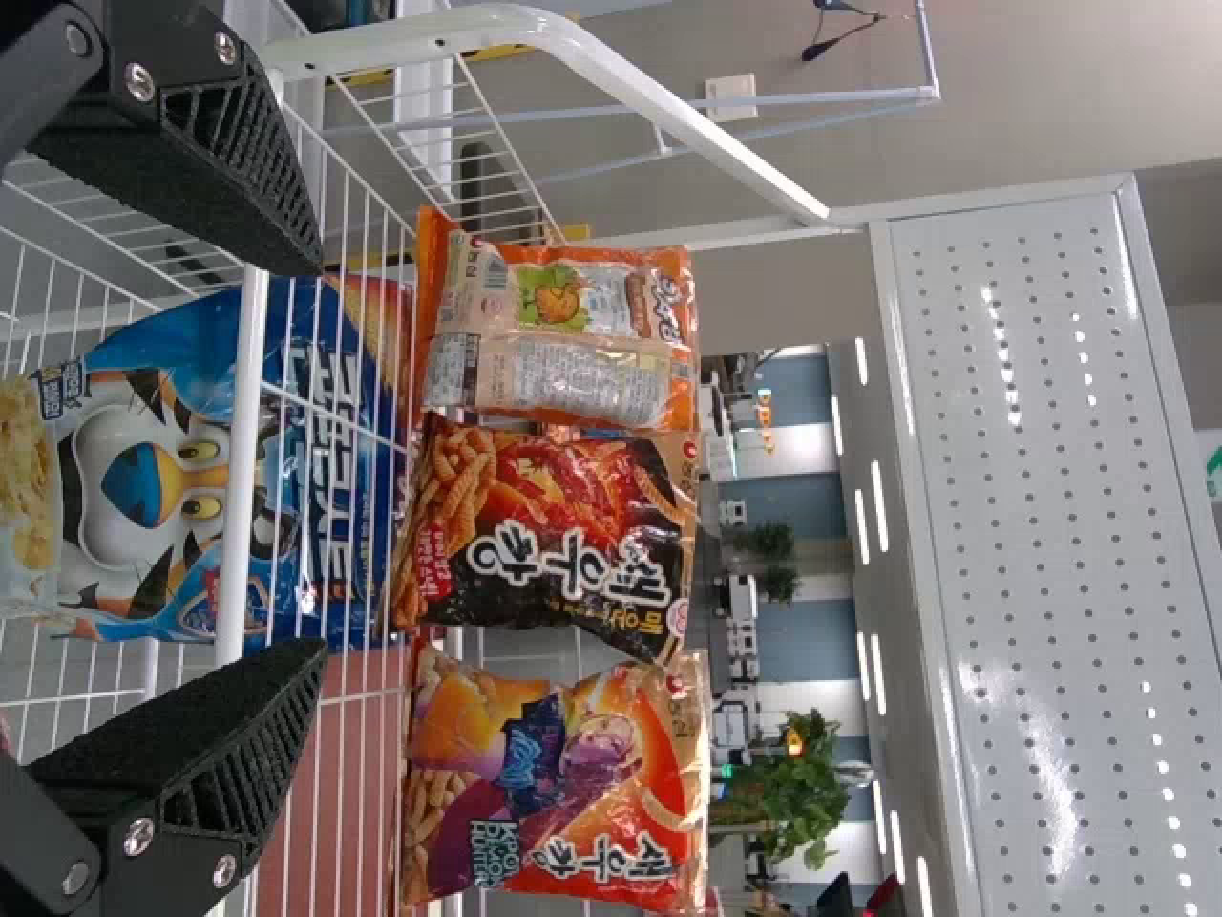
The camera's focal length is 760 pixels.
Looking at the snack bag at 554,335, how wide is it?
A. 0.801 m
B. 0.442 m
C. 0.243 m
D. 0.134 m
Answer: D. 0.134 m
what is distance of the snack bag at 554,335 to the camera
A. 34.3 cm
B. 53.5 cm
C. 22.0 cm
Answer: B. 53.5 cm
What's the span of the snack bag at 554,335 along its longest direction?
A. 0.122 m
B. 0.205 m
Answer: B. 0.205 m
